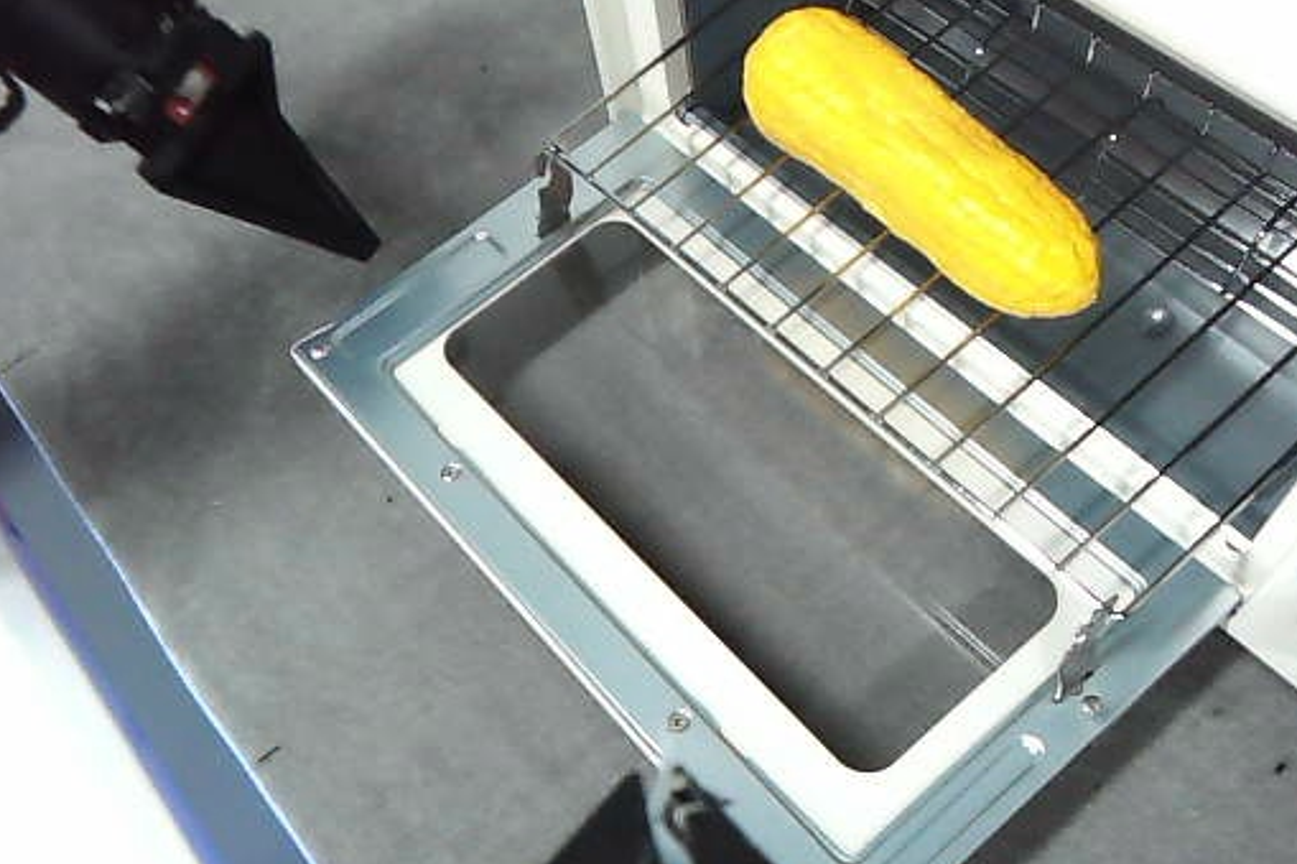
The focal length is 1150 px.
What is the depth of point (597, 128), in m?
0.510
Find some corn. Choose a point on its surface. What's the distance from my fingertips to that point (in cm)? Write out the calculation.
Where the fingertips would meet: at (661, 801), depth: about 13.4 cm
Corn: at (916, 151), depth: about 33.0 cm
Ahead = object depth - fingertip depth = 33.0 - 13.4 = 19.6 cm
Right of the fingertips: about 7.3 cm
Down from the fingertips: about -14.9 cm
Straight-line distance = sqrt(ahead^2 + right^2 + down^2) = sqrt(19.6^2 + 7.3^2 + (-14.9)^2) = 25.7 cm
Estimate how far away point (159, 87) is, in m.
0.362
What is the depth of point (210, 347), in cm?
48.4
